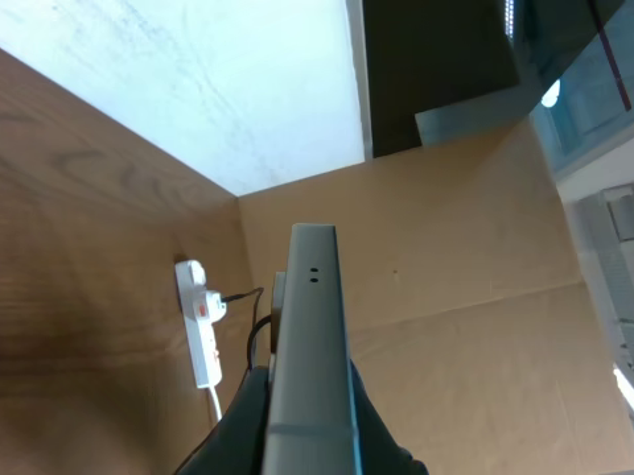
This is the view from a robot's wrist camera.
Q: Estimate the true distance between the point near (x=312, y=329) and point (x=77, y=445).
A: 432 mm
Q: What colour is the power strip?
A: The power strip is white.
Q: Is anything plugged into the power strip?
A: Yes, a plug is.
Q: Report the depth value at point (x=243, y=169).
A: 974 mm
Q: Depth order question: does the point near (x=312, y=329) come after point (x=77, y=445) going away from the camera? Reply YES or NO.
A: NO
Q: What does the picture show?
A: A grey gripper part points into a scene with a white power strip on a brown wood-look surface, beside tan panels and a pale panel.
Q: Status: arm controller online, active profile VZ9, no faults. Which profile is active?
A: The active profile is VZ9.
